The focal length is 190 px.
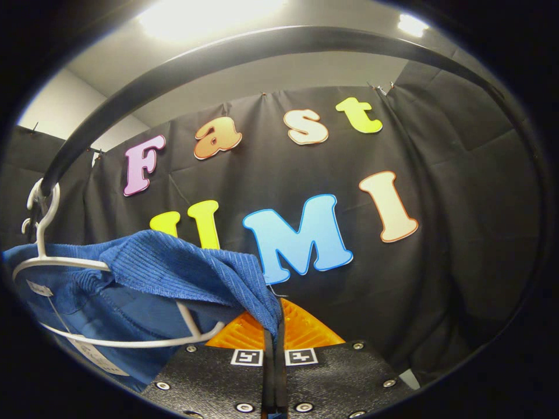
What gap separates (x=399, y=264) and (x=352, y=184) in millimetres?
413

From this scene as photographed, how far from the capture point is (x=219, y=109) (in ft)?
2.575

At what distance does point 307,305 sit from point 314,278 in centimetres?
12.2

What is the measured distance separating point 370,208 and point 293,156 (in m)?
0.383

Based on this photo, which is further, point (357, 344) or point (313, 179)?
point (313, 179)

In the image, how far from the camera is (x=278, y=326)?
10.0 cm

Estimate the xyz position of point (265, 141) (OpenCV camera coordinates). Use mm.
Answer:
(-56, -329, 740)

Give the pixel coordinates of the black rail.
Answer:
(249, 52)

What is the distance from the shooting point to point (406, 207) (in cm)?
64.0

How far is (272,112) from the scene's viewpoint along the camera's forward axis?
772 mm

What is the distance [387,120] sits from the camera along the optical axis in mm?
738

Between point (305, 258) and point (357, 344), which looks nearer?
point (357, 344)

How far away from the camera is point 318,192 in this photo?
0.694 metres

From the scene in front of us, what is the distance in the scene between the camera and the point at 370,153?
0.712m

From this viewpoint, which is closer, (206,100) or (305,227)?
(305,227)

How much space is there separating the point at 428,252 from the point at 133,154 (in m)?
1.539

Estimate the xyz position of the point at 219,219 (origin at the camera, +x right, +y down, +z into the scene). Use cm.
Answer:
(-22.6, 4.1, 68.1)

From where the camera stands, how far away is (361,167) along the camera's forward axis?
70.3 centimetres
